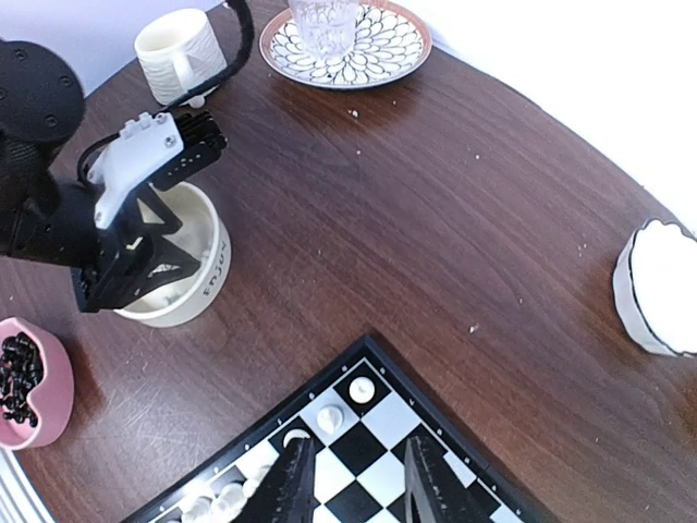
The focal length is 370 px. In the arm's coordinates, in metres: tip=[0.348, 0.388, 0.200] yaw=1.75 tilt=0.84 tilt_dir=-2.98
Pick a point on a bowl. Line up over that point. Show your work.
Bowl: at (655, 278)
Where the gripper would land: (358, 432)
Gap right in the picture ~ 0.295 m
Gap up in the picture ~ 0.105 m
Picture right, in the arm's axes = (cos(yaw), sin(yaw)) = (cos(1.75), sin(1.75)) = (-0.178, 0.984)
Picture up, in the arm's axes = (-sin(yaw), cos(yaw)) = (-0.984, -0.178)
Move = gap right * picture right + gap up * picture up = 0.295 * (-0.178, 0.984) + 0.105 * (-0.984, -0.178) = (-0.156, 0.272) m
Goal = tip + move = (0.348, 0.388) + (-0.156, 0.272) = (0.192, 0.660) m
Length of the move = sqrt((-0.156)**2 + 0.272**2) = 0.314 m
Lined up already (within 0.02 m)? 0.314 >= 0.02, so no
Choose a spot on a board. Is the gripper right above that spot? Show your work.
Board: at (359, 462)
Where the gripper would land: (358, 432)
Gap right in the picture ~ 0.001 m
Gap up in the picture ~ -0.023 m
Picture right, in the arm's axes = (cos(yaw), sin(yaw)) = (cos(1.75), sin(1.75)) = (-0.178, 0.984)
Picture up, in the arm's axes = (-sin(yaw), cos(yaw)) = (-0.984, -0.178)
Move = gap right * picture right + gap up * picture up = 0.001 * (-0.178, 0.984) + (-0.023) * (-0.984, -0.178) = (0.022, 0.005) m
Goal = tip + move = (0.348, 0.388) + (0.022, 0.005) = (0.370, 0.393) m
Length of the move = sqrt(0.022**2 + 0.005**2) = 0.023 m
Lined up (within 0.02 m)? 0.023 >= 0.02, so no
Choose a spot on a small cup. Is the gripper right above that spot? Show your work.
Small cup: at (178, 48)
Where the gripper would land: (358, 432)
Gap right in the picture ~ -0.185 m
Gap up in the picture ~ 0.352 m
Picture right, in the arm's axes = (cos(yaw), sin(yaw)) = (cos(1.75), sin(1.75)) = (-0.178, 0.984)
Picture up, in the arm's axes = (-sin(yaw), cos(yaw)) = (-0.984, -0.178)
Move = gap right * picture right + gap up * picture up = -0.185 * (-0.178, 0.984) + 0.352 * (-0.984, -0.178) = (-0.313, -0.245) m
Goal = tip + move = (0.348, 0.388) + (-0.313, -0.245) = (0.035, 0.143) m
Length of the move = sqrt((-0.313)**2 + (-0.245)**2) = 0.397 m
Lined up (within 0.02 m)? 0.397 >= 0.02, so no
